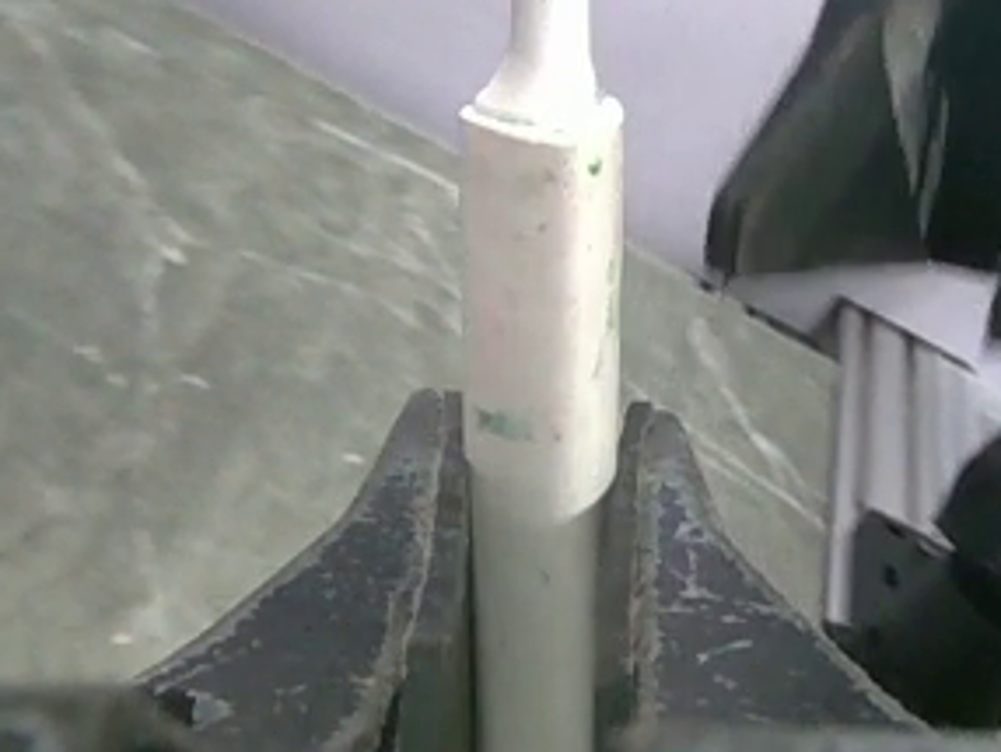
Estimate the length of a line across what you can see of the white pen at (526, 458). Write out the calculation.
True size ≈ 1.2 cm
Endpoints: (467, 458), (617, 458)
Size in pixels = 617 − 467 = 150 px
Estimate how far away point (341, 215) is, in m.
0.719
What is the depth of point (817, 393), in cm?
80.5
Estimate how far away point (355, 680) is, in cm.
8.2
